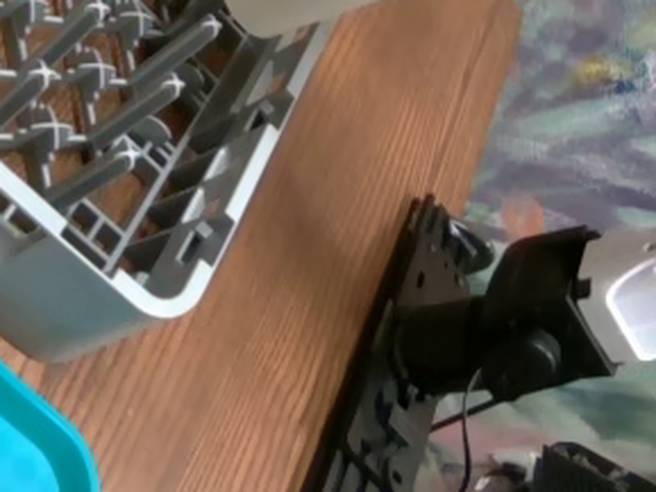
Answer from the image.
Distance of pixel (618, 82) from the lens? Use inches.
38.6 inches
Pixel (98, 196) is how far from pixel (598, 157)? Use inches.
32.2 inches
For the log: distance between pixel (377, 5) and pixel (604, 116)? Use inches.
17.4 inches
